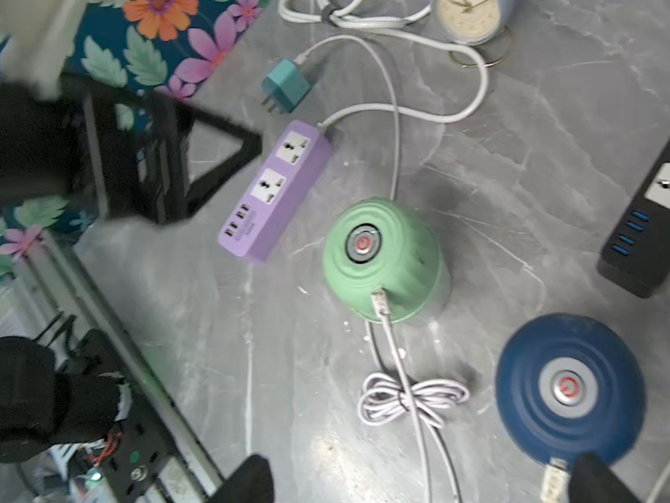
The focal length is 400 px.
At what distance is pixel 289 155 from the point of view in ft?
1.558

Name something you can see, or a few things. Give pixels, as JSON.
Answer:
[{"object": "white cable plug", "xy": [553, 484]}]

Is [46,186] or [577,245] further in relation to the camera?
[577,245]

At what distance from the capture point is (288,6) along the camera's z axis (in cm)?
62.1

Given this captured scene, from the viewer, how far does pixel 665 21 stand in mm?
343

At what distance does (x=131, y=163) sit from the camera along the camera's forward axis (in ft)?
0.800

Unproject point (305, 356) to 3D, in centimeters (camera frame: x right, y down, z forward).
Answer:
(-2.5, 9.8, 41.7)

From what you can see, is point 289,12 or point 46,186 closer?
point 46,186

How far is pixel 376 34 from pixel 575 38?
244 millimetres

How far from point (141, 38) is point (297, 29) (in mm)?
230

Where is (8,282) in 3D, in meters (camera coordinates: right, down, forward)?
(-0.467, 0.042, 0.692)

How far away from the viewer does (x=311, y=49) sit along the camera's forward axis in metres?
0.560

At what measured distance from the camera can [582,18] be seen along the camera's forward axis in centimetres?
38.6

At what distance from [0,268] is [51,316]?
0.142 metres

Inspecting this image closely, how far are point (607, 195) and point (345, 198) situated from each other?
10.42 inches

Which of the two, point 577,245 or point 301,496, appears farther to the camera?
point 301,496

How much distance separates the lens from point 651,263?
264 millimetres

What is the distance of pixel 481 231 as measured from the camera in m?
0.368
